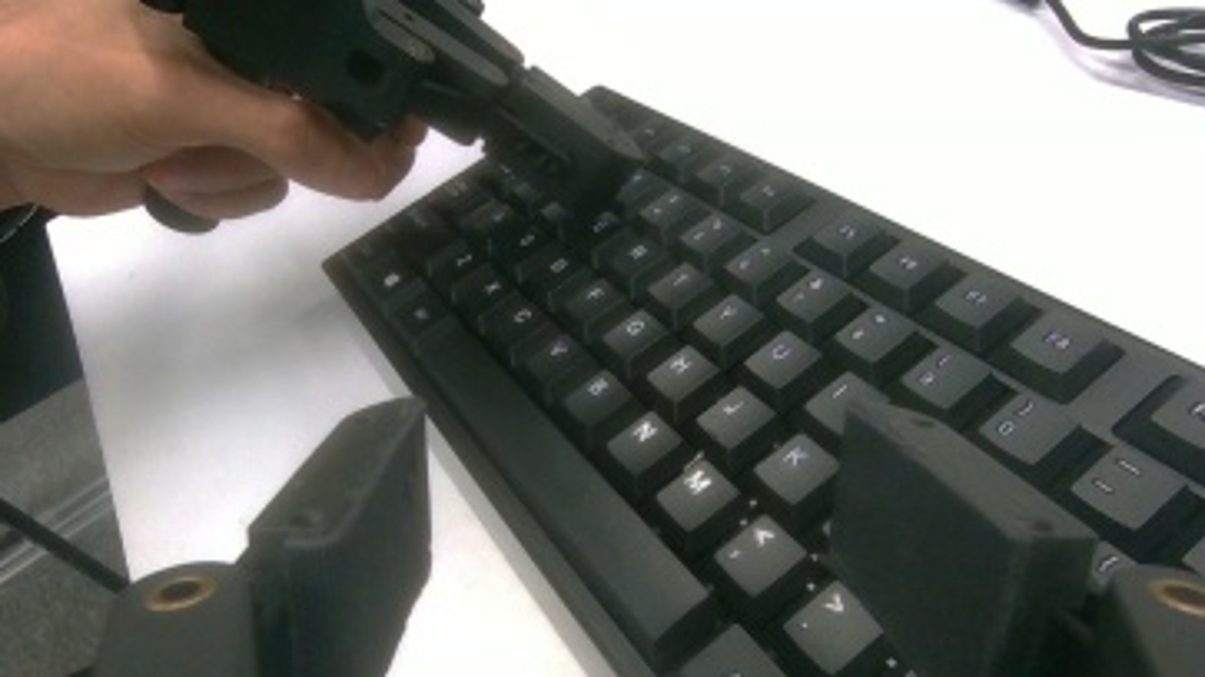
Grasp planning: width of the space bar? Give it in mm.
18 millimeters

Nearer to camera: the space bar, or the black keyboard?
A. the space bar
B. the black keyboard
A. the space bar

How far is the space bar at (652, 595) from the black keyboard at (639, 353)?
A. 41 millimeters
B. 64 millimeters
B. 64 millimeters

